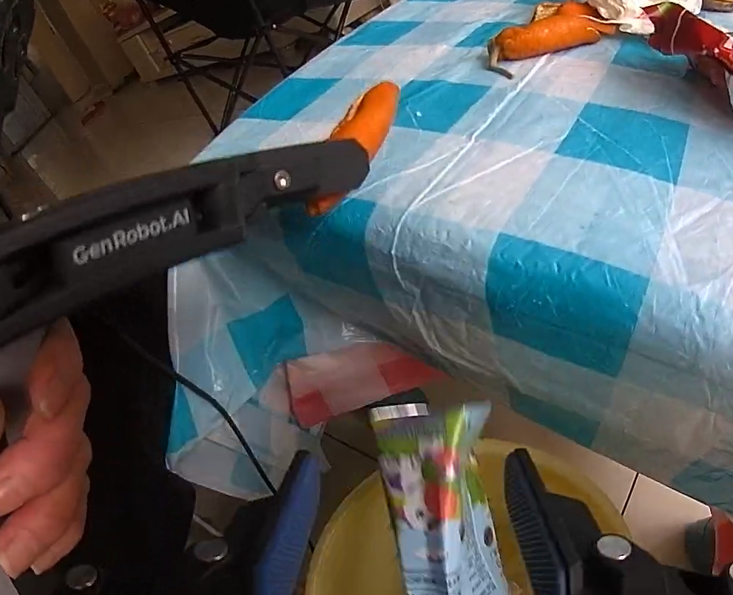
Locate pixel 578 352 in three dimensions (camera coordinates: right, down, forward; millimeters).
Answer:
(77, 19, 152)

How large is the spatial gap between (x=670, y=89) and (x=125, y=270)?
25.8 centimetres

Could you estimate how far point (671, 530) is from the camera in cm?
37.6

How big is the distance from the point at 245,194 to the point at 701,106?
223mm

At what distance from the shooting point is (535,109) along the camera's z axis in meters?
0.202

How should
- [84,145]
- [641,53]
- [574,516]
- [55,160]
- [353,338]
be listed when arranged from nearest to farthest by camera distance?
1. [574,516]
2. [641,53]
3. [353,338]
4. [84,145]
5. [55,160]

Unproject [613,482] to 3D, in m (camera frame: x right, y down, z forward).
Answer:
(0.284, 0.209, 0.437)

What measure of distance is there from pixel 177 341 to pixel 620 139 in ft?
0.889

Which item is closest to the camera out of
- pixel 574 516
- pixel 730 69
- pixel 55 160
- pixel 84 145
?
pixel 574 516

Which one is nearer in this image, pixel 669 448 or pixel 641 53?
pixel 669 448

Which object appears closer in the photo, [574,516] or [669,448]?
[574,516]

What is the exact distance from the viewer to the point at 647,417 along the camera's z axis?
0.516ft

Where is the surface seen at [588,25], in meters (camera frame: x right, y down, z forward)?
(0.133, -0.179, 0.227)

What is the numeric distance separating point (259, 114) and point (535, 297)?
231 mm

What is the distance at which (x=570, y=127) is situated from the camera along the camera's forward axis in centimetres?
18.5

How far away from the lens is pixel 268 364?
0.317 m

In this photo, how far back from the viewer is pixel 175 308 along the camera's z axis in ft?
0.897

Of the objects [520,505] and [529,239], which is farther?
[529,239]

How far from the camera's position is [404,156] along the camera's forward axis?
201 millimetres

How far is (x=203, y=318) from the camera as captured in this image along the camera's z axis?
0.286 m

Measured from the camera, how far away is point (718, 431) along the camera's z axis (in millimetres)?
132

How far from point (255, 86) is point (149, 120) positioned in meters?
0.832

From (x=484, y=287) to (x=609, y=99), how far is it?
0.438ft
